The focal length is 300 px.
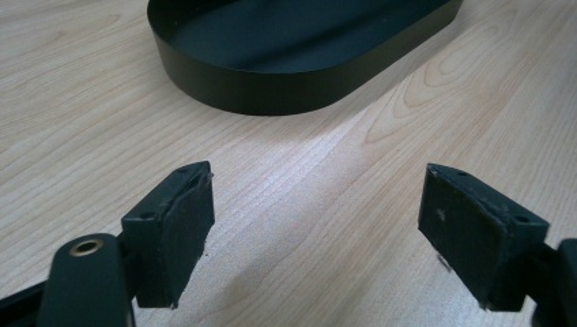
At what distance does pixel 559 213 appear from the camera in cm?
14.6

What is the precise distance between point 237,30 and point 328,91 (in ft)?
0.33

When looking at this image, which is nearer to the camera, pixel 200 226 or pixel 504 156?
pixel 200 226

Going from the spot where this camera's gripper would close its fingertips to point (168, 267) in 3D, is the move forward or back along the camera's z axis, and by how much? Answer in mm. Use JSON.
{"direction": "back", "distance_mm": 43}

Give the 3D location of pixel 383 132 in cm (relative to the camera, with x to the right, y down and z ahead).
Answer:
(5.5, -1.8, 17.3)

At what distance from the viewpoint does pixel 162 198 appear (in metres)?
0.07

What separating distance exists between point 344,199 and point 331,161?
24 mm

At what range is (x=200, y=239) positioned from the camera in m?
0.09

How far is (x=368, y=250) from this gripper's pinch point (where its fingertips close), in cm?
4.3

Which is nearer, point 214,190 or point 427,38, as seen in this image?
point 214,190

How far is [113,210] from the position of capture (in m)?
0.13

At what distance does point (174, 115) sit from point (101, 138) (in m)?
0.04

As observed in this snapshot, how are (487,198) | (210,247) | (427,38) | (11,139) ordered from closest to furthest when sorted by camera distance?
(487,198)
(210,247)
(11,139)
(427,38)

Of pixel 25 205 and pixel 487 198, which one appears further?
pixel 25 205

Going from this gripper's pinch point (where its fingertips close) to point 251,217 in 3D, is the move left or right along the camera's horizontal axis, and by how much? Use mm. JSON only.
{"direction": "left", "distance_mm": 27}

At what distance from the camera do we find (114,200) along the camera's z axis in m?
0.14

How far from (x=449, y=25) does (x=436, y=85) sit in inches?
3.65

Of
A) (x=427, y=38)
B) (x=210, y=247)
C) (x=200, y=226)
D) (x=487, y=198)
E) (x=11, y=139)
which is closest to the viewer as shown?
(x=487, y=198)

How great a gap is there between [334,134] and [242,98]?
0.182 feet

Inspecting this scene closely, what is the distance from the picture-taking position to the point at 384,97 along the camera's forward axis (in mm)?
192

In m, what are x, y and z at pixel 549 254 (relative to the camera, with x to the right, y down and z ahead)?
(0.054, 0.019, 0.061)

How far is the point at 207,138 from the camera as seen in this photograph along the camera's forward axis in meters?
0.16

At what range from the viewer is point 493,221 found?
64 mm

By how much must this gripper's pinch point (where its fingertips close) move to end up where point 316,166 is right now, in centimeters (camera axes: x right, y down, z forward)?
(0.5, -0.6, 4.1)

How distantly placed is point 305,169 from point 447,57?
157 millimetres

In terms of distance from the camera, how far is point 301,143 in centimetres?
16.4

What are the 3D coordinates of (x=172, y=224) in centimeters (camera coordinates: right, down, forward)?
(-2.9, 1.5, 7.2)
